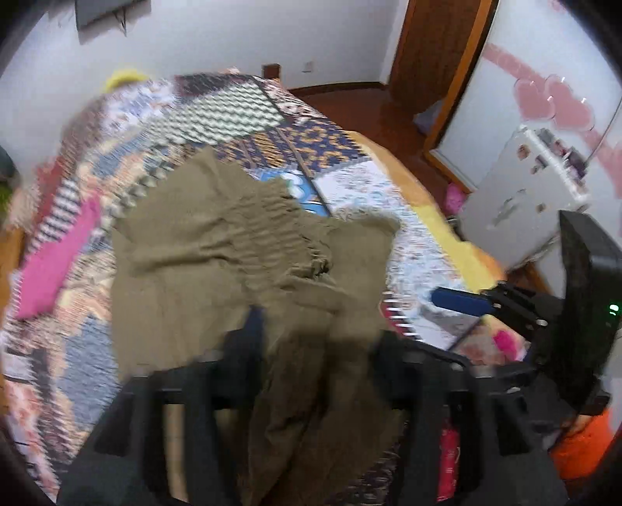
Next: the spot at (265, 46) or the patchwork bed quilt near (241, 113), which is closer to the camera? the patchwork bed quilt near (241, 113)
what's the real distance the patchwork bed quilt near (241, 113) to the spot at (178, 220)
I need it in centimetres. approx. 30.7 cm
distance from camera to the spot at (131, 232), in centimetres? approx. 20.3 cm
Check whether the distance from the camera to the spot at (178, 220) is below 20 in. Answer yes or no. yes
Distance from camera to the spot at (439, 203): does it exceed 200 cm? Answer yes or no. no
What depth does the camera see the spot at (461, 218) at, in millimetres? approx. 938 mm
